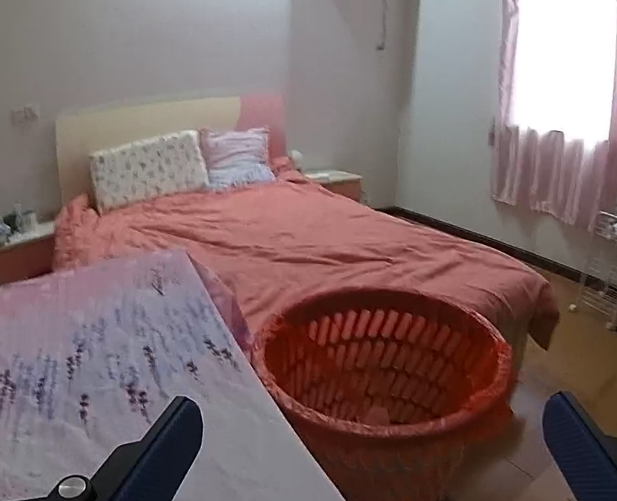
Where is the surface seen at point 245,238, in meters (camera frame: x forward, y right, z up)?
(1.521, -0.235, 0.047)

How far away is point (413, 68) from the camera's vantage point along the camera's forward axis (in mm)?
2948

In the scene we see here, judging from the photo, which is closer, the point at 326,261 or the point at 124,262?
the point at 124,262

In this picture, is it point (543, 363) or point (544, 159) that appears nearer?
point (543, 363)

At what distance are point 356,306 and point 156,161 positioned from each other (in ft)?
6.264

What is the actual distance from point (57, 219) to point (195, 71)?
1.168 meters

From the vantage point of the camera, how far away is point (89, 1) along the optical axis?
179.2cm

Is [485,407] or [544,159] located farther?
[544,159]

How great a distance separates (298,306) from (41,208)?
2202 mm

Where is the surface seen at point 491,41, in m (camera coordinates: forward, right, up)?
(2.305, 1.159, 1.436)

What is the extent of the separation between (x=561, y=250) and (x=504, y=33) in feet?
4.750

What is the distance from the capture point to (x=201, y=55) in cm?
226.9

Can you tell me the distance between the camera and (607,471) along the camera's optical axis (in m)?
0.058

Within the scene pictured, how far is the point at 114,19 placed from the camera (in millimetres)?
1919

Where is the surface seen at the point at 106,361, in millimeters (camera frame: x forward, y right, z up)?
(370, -208, -106)

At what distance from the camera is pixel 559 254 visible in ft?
7.257

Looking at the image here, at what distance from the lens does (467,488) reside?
87.6 cm

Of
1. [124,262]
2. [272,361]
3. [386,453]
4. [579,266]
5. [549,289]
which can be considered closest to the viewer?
[386,453]

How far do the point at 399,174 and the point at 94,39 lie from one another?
8.267 feet

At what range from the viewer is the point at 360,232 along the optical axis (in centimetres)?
153.3

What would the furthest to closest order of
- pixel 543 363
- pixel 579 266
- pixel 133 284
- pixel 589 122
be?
1. pixel 579 266
2. pixel 589 122
3. pixel 543 363
4. pixel 133 284

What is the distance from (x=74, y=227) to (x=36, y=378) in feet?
5.225

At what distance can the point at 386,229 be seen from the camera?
1568 mm
